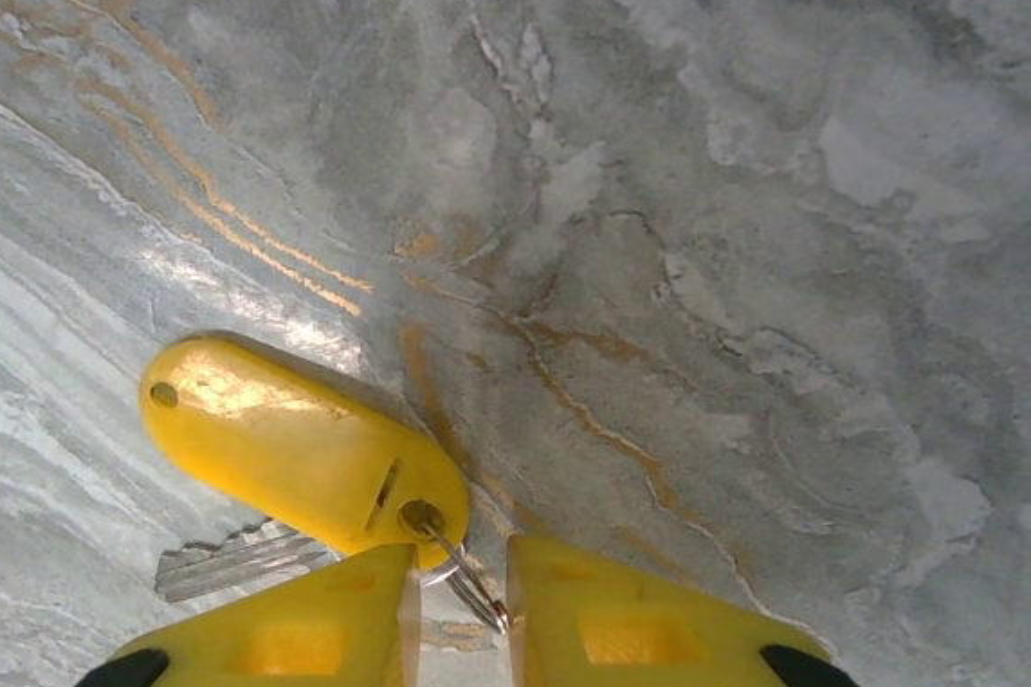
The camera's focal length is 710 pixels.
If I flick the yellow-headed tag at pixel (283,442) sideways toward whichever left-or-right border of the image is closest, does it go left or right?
Left.
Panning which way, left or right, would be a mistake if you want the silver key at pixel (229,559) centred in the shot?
Right.
